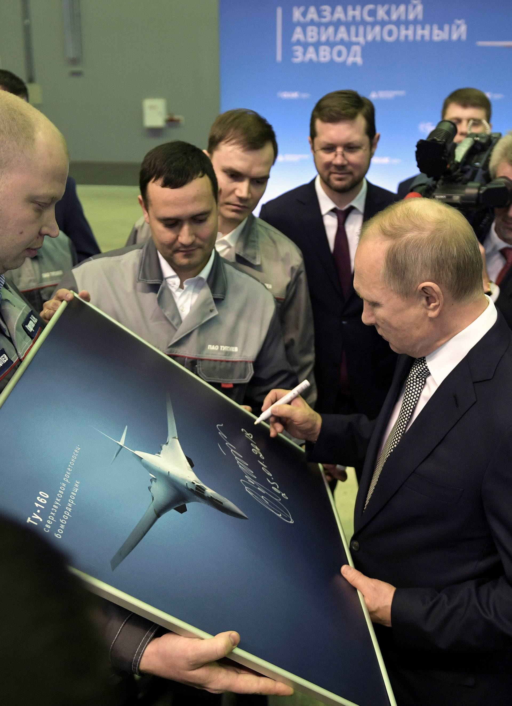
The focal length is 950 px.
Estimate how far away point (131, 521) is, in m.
1.31
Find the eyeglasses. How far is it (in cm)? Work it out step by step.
Position in the image: (342, 151)
Edges: (314, 151), (366, 150)
Apparent size = √((366 − 314)² + (151 − 150)²) = 52 px
Real size ≈ 12.5 cm
Distance from the camera = focal length × real size / apparent size = 950 × 12.5 / 52 = 228.4 cm
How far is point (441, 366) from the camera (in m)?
1.51
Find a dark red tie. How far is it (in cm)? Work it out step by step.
Position in the image: (344, 282)
Edges: (342, 210), (344, 394)
Apparent size = √((344 − 342)² + (394 − 210)²) = 184 px
Real size ≈ 43.8 cm
Distance from the camera = focal length × real size / apparent size = 950 × 43.8 / 184 = 226.1 cm
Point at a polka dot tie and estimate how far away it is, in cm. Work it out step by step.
Position in the image: (402, 417)
Edges: (364, 509), (424, 357)
Apparent size = √((424 − 364)² + (509 − 357)²) = 163 px
Real size ≈ 27.0 cm
Distance from the camera = focal length × real size / apparent size = 950 × 27.0 / 163 = 157.4 cm
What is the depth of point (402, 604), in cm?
145.9
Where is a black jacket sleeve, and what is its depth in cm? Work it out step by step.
Position in the image: (127, 636)
Edges: (120, 606), (135, 673)
Apparent size = √((135 − 120)² + (673 − 606)²) = 69 px
Real size ≈ 10.0 cm
Distance from the camera = focal length × real size / apparent size = 950 × 10.0 / 69 = 137.7 cm
